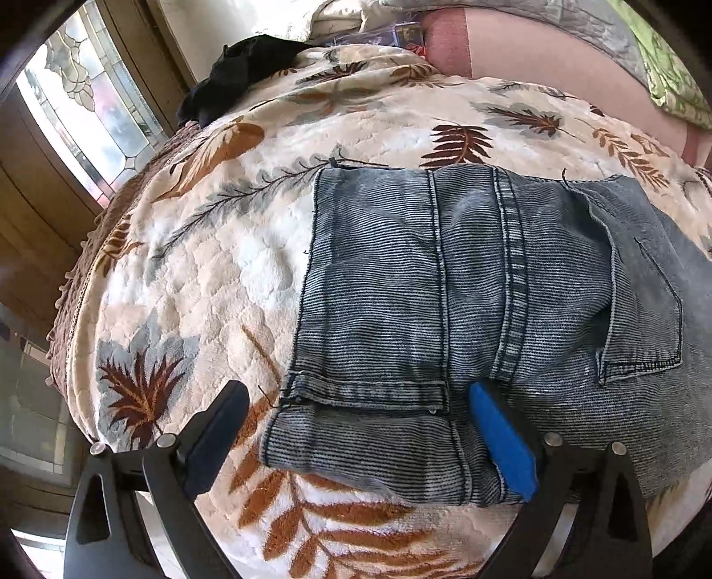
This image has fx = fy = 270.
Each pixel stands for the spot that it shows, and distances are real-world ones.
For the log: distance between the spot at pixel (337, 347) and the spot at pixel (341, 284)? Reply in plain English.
Roughly 3.0 cm in a straight line.
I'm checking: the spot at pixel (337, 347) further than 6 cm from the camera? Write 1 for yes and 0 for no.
1
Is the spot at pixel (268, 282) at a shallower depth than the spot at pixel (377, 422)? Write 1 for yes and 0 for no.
0
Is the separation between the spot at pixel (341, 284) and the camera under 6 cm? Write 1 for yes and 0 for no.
0
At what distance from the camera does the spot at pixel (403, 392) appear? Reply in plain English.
The camera is 10.0 cm from the spot at pixel (403, 392).
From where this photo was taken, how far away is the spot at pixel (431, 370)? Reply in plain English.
It's about 10.2 cm away.
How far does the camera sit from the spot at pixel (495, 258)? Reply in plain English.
10.5 cm or so.
